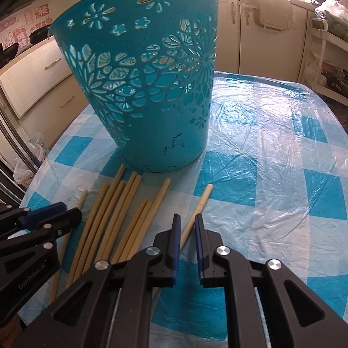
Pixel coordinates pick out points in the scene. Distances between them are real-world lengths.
the point at (172, 294) / the point at (137, 281) distance: 58 mm
depth to the point at (241, 172): 146 mm
closest to lens, the point at (318, 108) or the point at (287, 89): the point at (318, 108)
